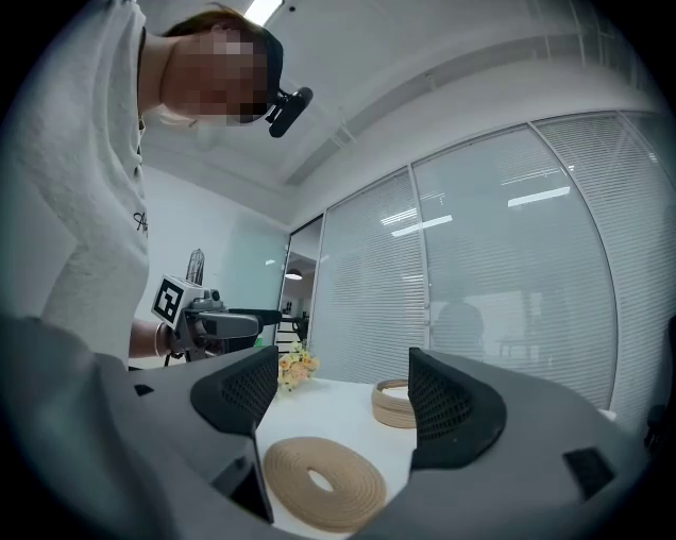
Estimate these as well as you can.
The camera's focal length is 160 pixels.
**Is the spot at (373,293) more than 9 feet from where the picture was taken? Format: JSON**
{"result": false}

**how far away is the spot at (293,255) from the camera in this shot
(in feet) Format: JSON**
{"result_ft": 8.1}

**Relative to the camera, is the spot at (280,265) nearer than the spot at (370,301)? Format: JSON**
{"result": false}

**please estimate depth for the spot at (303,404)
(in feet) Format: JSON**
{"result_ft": 1.3}

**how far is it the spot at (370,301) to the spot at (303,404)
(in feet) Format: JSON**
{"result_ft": 2.8}

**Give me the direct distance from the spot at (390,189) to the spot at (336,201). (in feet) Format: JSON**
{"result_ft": 2.2}

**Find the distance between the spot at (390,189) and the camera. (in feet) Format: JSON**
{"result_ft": 4.2}

